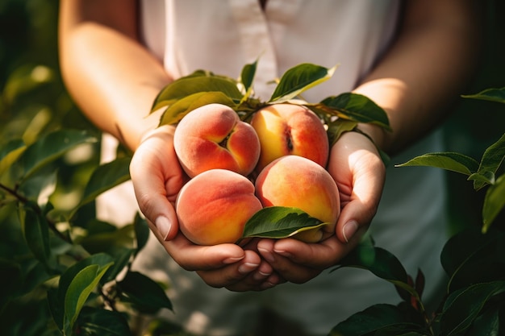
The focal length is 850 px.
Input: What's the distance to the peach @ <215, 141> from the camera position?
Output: Around 69.3 cm.
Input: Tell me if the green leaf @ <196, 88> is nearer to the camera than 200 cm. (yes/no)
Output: Yes.
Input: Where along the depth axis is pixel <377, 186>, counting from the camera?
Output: Around 68.3 cm.
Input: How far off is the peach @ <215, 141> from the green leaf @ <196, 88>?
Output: Around 6.6 cm.
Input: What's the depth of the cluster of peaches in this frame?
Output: Around 73.7 cm.
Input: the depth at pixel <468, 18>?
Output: Around 92.7 cm.
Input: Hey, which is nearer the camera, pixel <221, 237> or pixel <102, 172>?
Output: Pixel <221, 237>.
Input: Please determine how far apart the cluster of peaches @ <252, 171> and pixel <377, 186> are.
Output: Around 11.5 cm.
